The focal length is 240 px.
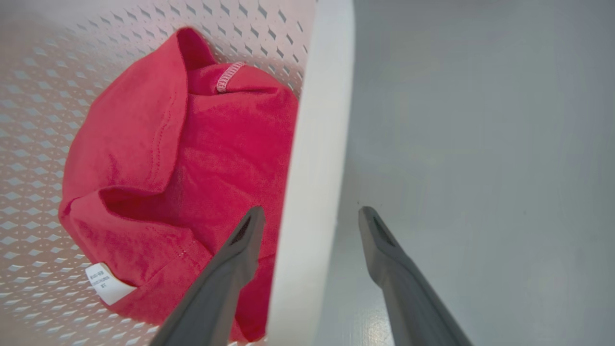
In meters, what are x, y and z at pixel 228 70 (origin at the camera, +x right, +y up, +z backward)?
(-0.057, 0.087, -0.168)

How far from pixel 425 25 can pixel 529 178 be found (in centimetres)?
17.7

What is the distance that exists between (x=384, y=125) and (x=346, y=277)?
14.8 cm

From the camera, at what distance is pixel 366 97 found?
0.234 meters

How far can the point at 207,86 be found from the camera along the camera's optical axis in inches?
6.65

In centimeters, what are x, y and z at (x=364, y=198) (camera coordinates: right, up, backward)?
(5.3, -0.6, -21.9)

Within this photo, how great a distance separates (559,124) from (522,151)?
0.135ft

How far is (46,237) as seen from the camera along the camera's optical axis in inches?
7.51

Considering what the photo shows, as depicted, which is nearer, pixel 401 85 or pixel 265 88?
pixel 265 88

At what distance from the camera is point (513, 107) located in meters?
0.207

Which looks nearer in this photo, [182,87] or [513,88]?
[182,87]

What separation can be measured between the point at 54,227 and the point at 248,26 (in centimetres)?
23.8

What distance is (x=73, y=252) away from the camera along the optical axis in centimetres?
20.0

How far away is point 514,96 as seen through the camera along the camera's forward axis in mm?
208

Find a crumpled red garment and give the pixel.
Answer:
(192,158)

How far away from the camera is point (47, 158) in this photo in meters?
0.197

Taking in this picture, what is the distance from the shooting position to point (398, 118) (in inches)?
8.91
